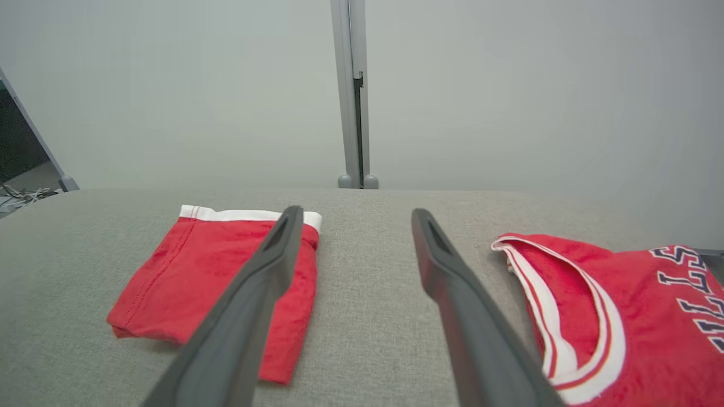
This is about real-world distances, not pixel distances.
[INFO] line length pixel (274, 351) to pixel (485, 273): 21.1 cm
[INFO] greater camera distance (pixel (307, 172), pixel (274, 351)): Pixel (307, 172)
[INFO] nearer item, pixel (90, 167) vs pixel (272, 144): Pixel (272, 144)
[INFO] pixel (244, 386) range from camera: 5.8 cm
